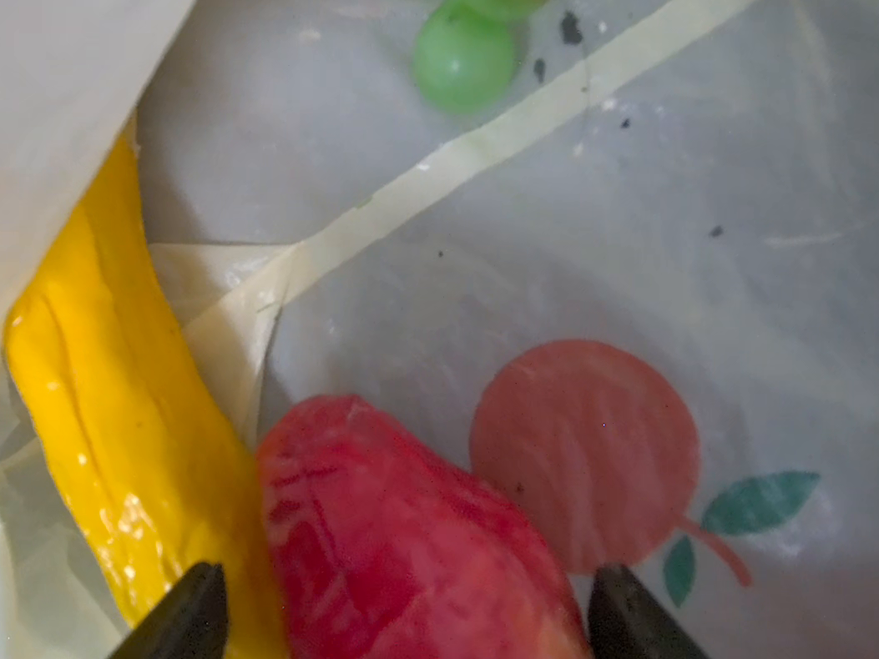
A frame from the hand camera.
Split the photo with one vertical cut so the yellow banana @ x=113, y=407 and the red strawberry @ x=418, y=599 land in different parts: is the red strawberry @ x=418, y=599 in the right or left part? Format: JSON
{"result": "right"}
After the red strawberry @ x=418, y=599 and the yellow banana @ x=113, y=407 trade places, the red strawberry @ x=418, y=599 ends up on which side of where it started in the image, right or left? Format: JSON
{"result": "left"}
If the items were numbered upward starting from the bottom of the picture, which of the yellow banana @ x=113, y=407 or the red strawberry @ x=418, y=599 gets the smaller number? Format: JSON
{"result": "the red strawberry"}
